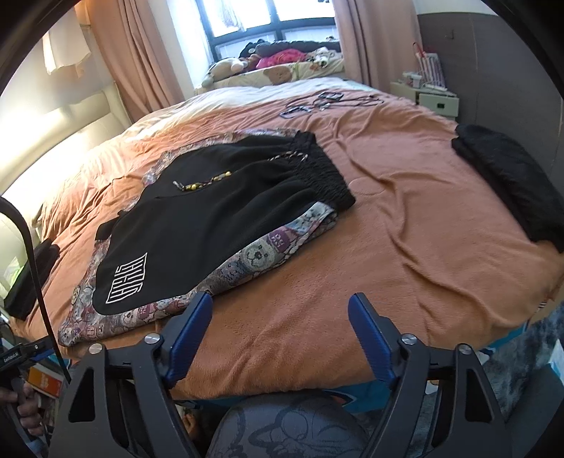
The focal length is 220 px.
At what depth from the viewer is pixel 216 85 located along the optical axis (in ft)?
3.790

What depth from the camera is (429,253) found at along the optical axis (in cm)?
20.0

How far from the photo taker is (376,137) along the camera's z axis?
40.7cm

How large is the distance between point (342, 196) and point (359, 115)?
0.378 m

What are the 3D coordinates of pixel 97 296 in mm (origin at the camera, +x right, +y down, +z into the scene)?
(-290, 89, 255)

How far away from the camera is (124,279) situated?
267mm

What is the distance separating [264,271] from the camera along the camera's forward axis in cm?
22.1

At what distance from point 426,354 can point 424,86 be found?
193.7cm

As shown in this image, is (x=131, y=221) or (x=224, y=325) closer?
(x=224, y=325)

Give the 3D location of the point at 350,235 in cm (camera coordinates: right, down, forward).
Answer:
(7.8, -0.6, 24.1)

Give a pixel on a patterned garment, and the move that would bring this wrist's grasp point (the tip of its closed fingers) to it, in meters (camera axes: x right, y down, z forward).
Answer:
[261,257], offset (-0.020, -0.019, 0.089)

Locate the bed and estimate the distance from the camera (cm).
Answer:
(388, 218), 24.3 cm

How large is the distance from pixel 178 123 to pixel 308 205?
919 millimetres

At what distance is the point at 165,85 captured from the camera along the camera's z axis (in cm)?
108.9

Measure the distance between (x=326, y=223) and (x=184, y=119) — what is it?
94.2 centimetres

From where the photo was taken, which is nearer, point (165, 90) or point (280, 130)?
point (280, 130)

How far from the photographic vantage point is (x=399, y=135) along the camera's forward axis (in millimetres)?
396

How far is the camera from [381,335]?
7.6 centimetres

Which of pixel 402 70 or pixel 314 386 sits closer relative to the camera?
pixel 314 386
